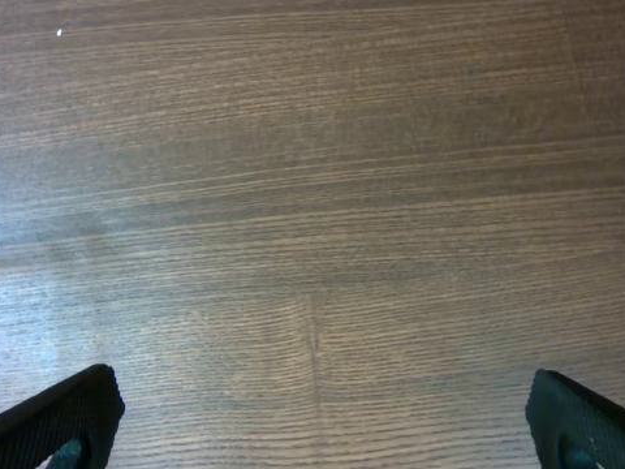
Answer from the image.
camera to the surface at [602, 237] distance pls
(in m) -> Roughly 0.223 metres from the viewpoint.
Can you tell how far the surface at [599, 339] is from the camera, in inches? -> The surface at [599, 339] sits about 8.4 inches away.
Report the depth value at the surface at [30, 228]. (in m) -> About 0.241 metres from the camera.
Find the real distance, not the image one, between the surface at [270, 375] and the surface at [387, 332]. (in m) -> Close to 0.065 metres.
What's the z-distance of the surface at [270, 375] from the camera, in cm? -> Around 22.0 centimetres.
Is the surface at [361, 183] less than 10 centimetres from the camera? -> No.
